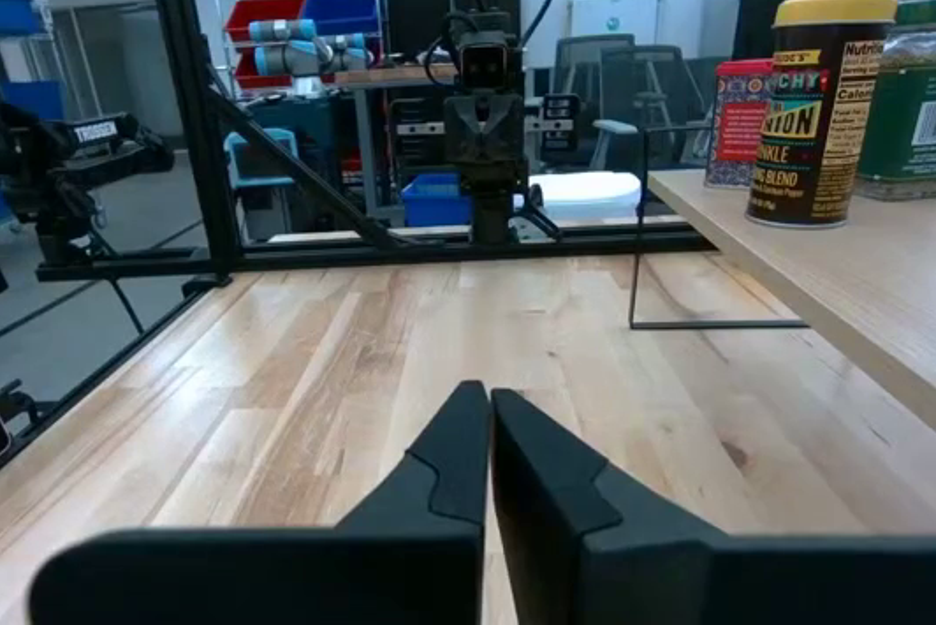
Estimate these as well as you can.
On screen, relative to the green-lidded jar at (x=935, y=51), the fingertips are lower.
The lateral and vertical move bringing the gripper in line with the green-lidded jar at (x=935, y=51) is 26 cm to the right and 8 cm up.
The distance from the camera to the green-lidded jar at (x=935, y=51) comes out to 30 cm.
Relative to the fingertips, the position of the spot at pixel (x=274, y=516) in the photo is lower.
